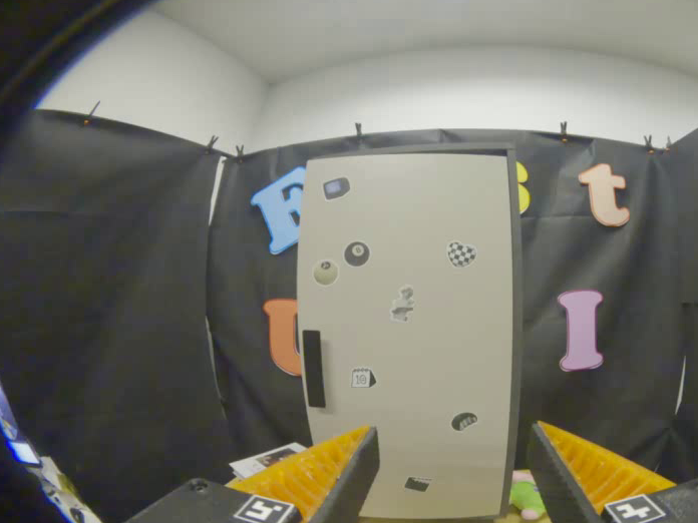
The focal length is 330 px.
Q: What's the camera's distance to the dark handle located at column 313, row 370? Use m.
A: About 0.546 metres.
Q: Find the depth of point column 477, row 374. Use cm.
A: 46.9 centimetres from the camera.
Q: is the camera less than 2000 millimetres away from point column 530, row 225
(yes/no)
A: yes
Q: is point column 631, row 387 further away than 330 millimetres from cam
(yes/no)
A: yes
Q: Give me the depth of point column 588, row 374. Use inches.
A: About 31.3 inches.
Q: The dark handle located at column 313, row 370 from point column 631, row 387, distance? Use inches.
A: Estimated: 41.2 inches.
